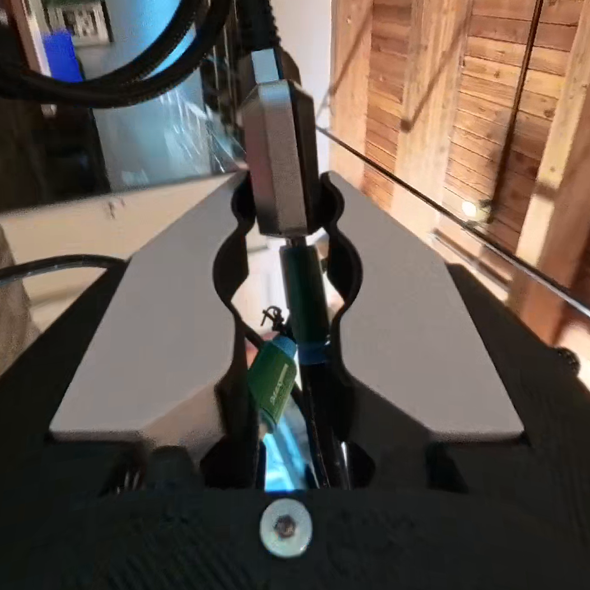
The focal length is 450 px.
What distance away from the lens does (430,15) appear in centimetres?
269.1

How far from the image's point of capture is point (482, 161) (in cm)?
310.5

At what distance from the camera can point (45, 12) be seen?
1.86 m

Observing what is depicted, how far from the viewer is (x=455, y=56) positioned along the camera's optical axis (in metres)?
2.92

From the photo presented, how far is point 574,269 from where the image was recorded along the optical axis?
2698mm

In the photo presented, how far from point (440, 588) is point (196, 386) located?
4.0 centimetres

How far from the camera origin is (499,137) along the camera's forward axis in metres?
2.91

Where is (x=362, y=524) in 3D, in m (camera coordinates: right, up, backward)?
(0.007, -0.025, -0.056)

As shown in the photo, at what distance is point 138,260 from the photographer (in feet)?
0.31

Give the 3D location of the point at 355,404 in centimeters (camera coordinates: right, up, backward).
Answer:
(0.9, -1.6, -7.6)

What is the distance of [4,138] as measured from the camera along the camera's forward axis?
3.42m

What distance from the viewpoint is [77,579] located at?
0.05m

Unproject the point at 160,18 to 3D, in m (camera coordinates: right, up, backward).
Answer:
(-1.090, 2.229, -3.274)
